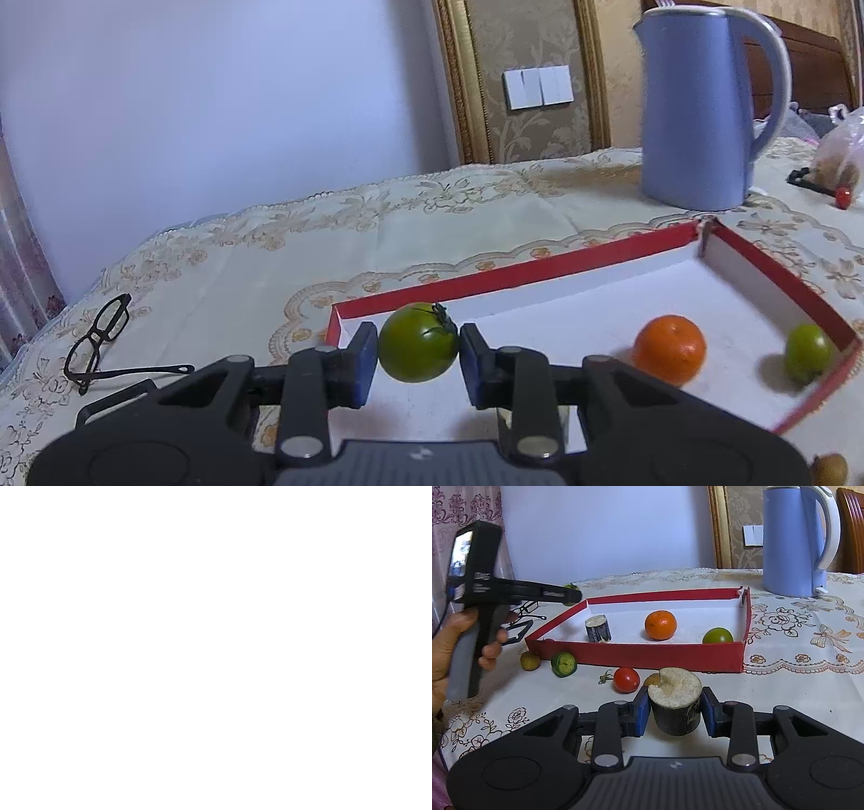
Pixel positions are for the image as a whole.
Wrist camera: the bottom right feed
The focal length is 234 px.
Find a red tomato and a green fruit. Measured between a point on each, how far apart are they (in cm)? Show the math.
Red tomato: at (626, 680), depth: about 22.0 cm
Green fruit: at (718, 636), depth: about 24.6 cm
Offset in the image plane: about 10.2 cm
Depth offset = 24.6 - 22.0 = 2.6 cm
Distance = sqrt(offset in the image plane^2 + depth offset^2) = sqrt(10.2^2 + 2.6^2) = 10.5 cm
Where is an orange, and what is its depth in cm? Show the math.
Position in the image: (660, 625)
Opposite edges: (644, 625), (677, 625)
Apparent size = 677 - 644 = 33 px
Real size: about 4.4 cm
Depth = focal length * real size / apparent size = 234 * 4.4 / 33 = 31.2 cm
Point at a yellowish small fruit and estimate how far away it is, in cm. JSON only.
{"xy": [530, 661], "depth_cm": 28.0}
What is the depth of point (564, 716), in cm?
7.8
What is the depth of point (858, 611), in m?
0.322
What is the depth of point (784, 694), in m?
0.190
